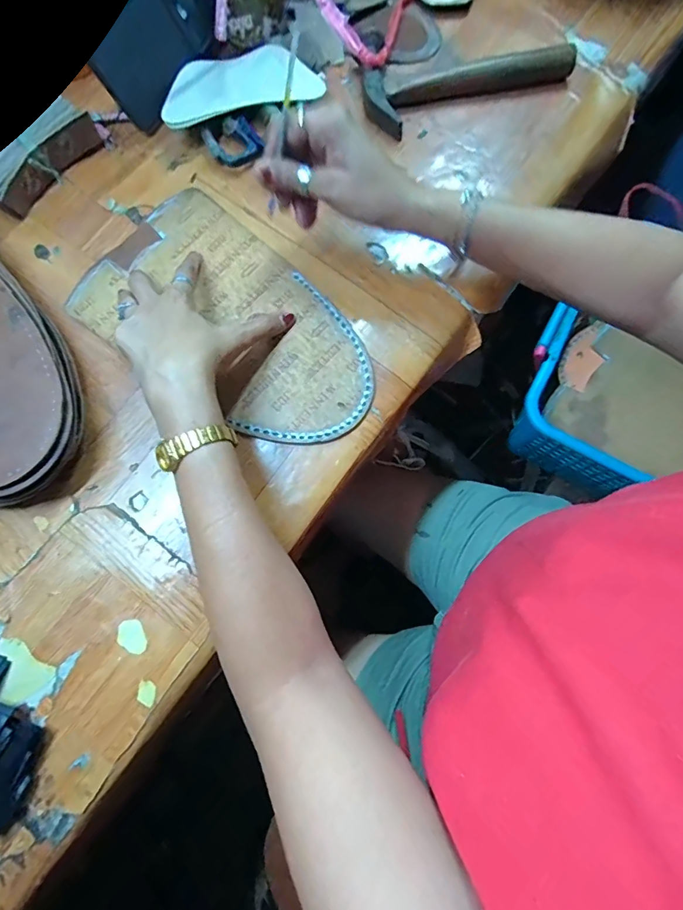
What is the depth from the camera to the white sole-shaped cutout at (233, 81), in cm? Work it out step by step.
Opposite edges: (160, 114), (323, 78)
Physical span across the view ~ 17.1 cm
Span in pixels = sqrt((323 - 160)**2 + (114 - 78)**2) = 167 px
Focal length ~ 430 px
Depth = focal length * physical span / span in pixels = 430 * 17.1 / 167 = 44.0 cm
